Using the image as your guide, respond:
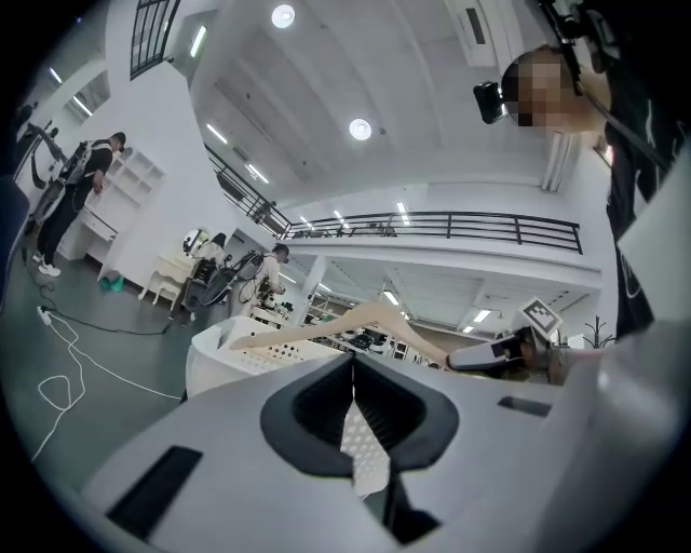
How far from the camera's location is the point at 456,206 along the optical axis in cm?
313.9

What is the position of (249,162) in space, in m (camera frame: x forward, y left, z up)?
(5.756, 4.350, 4.986)

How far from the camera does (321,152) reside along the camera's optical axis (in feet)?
16.188

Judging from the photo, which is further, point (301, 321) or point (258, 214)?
point (258, 214)

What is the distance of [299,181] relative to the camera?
6407 millimetres

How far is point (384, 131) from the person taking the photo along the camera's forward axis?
3343 millimetres

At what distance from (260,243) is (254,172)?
4.194 m

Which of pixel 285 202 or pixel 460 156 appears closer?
pixel 460 156

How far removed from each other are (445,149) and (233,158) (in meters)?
8.154

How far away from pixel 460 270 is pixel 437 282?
3.876 feet

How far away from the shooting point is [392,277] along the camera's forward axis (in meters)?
3.859

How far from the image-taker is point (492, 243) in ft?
6.978

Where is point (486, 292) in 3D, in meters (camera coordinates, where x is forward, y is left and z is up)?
(2.979, -3.083, -0.395)

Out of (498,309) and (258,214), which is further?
(258,214)

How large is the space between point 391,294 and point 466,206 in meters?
2.963

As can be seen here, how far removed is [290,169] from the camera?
584.0 cm

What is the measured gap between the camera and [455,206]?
3.151 m
